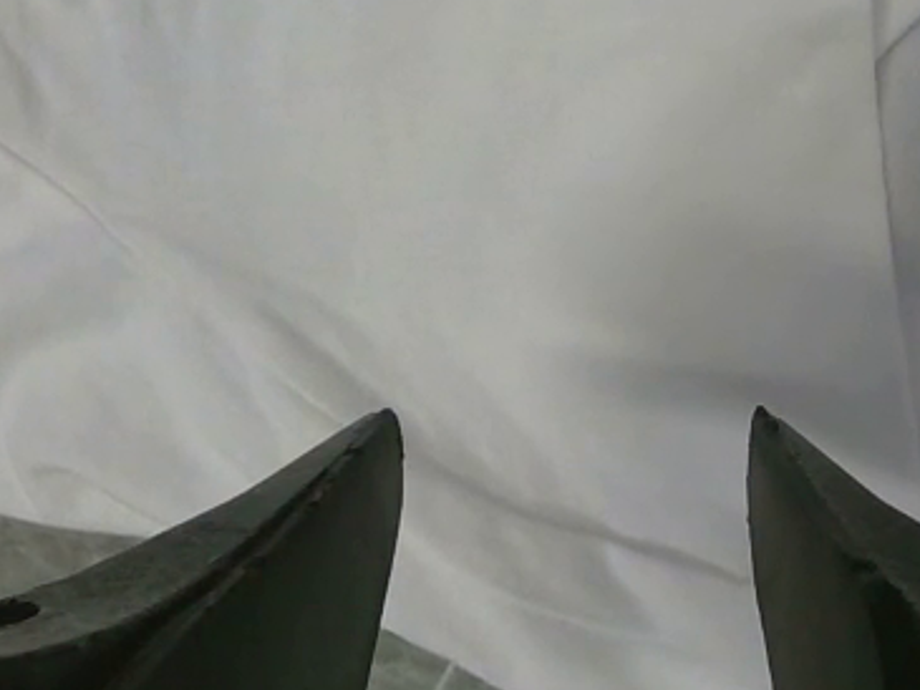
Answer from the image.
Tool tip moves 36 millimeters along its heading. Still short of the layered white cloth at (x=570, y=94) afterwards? Yes
